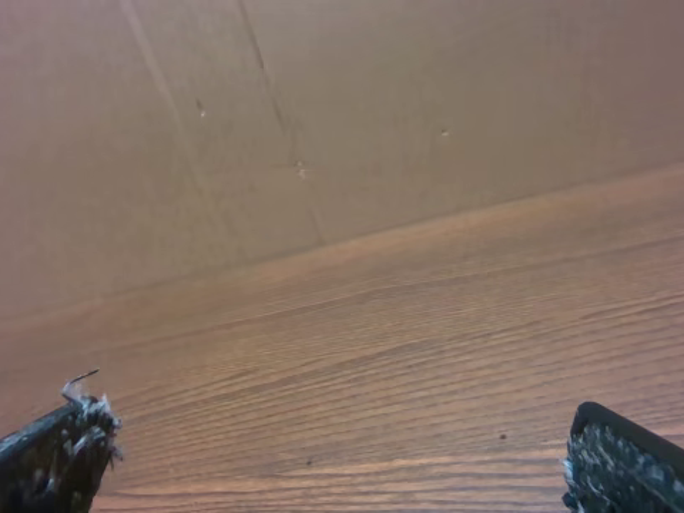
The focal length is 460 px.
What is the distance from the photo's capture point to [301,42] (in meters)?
0.550

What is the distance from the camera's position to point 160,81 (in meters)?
0.593

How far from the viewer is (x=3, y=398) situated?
55.4cm

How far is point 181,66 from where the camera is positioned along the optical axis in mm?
580

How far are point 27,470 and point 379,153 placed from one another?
0.560 m

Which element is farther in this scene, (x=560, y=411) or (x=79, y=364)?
(x=79, y=364)

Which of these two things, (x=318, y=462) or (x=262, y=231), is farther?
(x=262, y=231)

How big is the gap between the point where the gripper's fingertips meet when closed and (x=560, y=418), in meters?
0.252

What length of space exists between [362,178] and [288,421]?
1.136 ft

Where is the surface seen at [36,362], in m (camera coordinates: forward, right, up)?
(0.615, -0.406, -0.141)

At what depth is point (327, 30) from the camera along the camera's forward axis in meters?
0.540

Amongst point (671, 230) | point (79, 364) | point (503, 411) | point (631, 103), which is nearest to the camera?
point (503, 411)

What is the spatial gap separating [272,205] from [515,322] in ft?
1.239

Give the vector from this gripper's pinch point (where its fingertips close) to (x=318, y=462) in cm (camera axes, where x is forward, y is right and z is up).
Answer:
(22.8, -1.7, -11.0)

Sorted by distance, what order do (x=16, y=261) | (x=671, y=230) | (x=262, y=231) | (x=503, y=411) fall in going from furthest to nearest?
1. (x=16, y=261)
2. (x=262, y=231)
3. (x=671, y=230)
4. (x=503, y=411)

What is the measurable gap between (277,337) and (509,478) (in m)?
0.274

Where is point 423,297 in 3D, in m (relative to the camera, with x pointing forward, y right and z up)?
(0.463, 0.082, -0.041)

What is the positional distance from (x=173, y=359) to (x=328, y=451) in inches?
9.90

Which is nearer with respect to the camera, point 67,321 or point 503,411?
point 503,411

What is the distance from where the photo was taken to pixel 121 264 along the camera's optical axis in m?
0.726

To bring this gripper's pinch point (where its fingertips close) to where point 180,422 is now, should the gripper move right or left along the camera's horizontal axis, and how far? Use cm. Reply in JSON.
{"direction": "left", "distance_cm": 14.4}

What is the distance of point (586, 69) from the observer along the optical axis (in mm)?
522

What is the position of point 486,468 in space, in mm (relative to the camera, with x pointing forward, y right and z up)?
(279, 88, -128)

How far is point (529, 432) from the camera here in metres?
0.291

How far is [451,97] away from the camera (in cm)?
55.5

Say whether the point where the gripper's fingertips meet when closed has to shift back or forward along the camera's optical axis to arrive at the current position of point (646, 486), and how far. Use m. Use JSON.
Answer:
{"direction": "back", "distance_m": 0.022}

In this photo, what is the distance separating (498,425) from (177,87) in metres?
0.539
